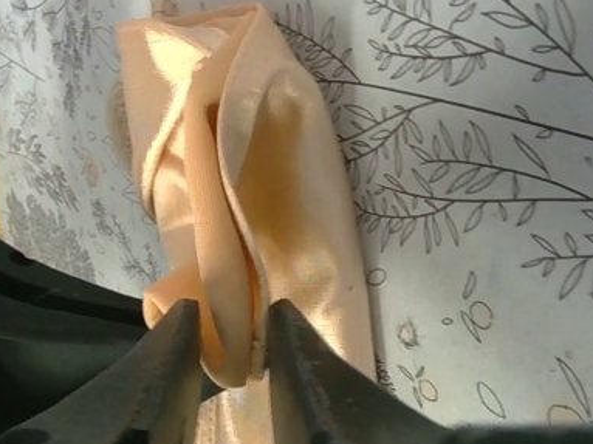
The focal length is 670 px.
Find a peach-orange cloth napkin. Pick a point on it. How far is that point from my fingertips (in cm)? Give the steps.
Where the fingertips would meet: at (233, 309), depth ≈ 14.9 cm
Peach-orange cloth napkin: at (237, 166), depth ≈ 14.3 cm
Ahead = object depth − fingertip depth = 14.3 − 14.9 = -0.6 cm
Right of the fingertips ≈ 0.1 cm
Down from the fingertips ≈ -3.1 cm
Distance = √(ahead² + right² + down²) = √((-0.6)² + 0.1² + (-3.1)²) = 3.2 cm
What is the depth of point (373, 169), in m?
0.157
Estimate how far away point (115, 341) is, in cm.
19.9
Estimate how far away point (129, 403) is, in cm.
8.6
